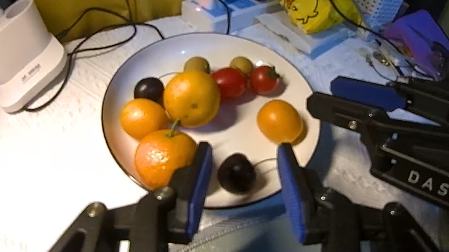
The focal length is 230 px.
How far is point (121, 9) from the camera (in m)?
0.272
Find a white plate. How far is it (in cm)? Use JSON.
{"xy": [153, 59], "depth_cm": 21.1}
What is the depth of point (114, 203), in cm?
13.5
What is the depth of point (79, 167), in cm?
14.5
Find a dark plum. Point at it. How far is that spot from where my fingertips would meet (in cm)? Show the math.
Where the fingertips would meet: at (242, 153), depth ≈ 13.1 cm
Dark plum: at (236, 172), depth ≈ 14.0 cm
Forward = object depth − fingertip depth = 14.0 − 13.1 = 0.9 cm
Right of the fingertips ≈ -0.4 cm
Down from the fingertips ≈ 1.6 cm
Straight-line distance = √(forward² + right² + down²) = √(0.9² + (-0.4)² + 1.6²) = 1.9 cm
